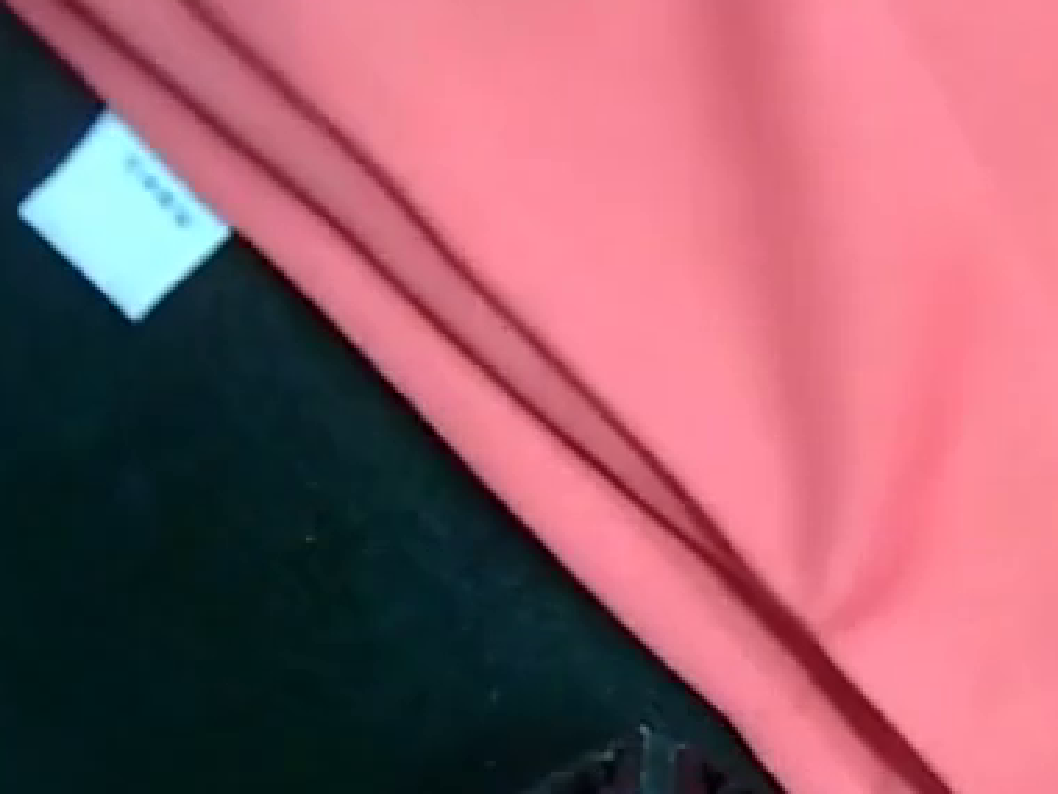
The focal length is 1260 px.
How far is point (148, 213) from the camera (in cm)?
14.4
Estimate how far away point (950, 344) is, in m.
0.144
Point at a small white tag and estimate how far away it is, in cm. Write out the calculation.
Pixel: (126, 213)
Opposite edges: (75, 265), (170, 171)
Span in the image = sqrt((170 - 75)^2 + (265 - 171)^2) = 134 px
Physical span ≈ 1.6 cm
Distance = focal length * physical span / span in the image = 1260 * 1.6 / 134 = 15.0 cm
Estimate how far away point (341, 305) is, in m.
0.140
